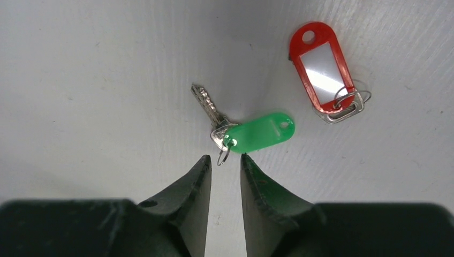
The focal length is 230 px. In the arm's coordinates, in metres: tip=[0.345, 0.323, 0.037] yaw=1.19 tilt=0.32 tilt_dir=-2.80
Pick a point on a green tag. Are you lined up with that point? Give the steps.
Green tag: at (249, 136)
Where the gripper would land: (230, 142)
Gap right in the image: about 0.013 m
Gap up in the image: about 0.007 m
Image right, in the arm's axes = (cos(yaw), sin(yaw)) = (cos(1.19), sin(1.19)) = (0.372, 0.928)
Image up, in the arm's axes = (-sin(yaw), cos(yaw)) = (-0.928, 0.372)
Move = gap right * image right + gap up * image up = 0.013 * (0.372, 0.928) + 0.007 * (-0.928, 0.372) = (-0.002, 0.015) m
New position = tip + move = (0.345, 0.323) + (-0.002, 0.015) = (0.343, 0.338) m
Length of the move = sqrt((-0.002)^2 + 0.015^2) = 0.015 m
Lined up (within 0.02 m)? 0.015 < 0.02, so yes
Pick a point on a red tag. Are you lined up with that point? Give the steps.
Red tag: at (316, 53)
Where the gripper would land: (230, 142)
Gap right in the image: about 0.044 m
Gap up in the image: about 0.066 m
Image right, in the arm's axes = (cos(yaw), sin(yaw)) = (cos(1.19), sin(1.19)) = (0.372, 0.928)
Image up, in the arm's axes = (-sin(yaw), cos(yaw)) = (-0.928, 0.372)
Move = gap right * image right + gap up * image up = 0.044 * (0.372, 0.928) + 0.066 * (-0.928, 0.372) = (-0.045, 0.065) m
New position = tip + move = (0.345, 0.323) + (-0.045, 0.065) = (0.300, 0.388) m
Length of the move = sqrt((-0.045)^2 + 0.065^2) = 0.079 m
Lined up (within 0.02 m)? 0.079 >= 0.02, so no
